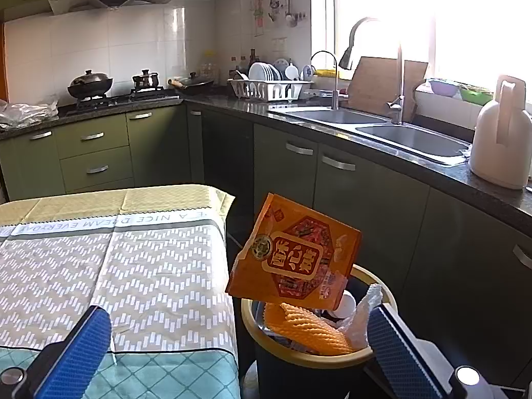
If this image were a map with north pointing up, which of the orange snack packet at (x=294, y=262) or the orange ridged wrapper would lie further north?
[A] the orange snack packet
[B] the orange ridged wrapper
A
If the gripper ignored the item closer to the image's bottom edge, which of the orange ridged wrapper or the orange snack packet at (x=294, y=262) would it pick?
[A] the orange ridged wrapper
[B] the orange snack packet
B
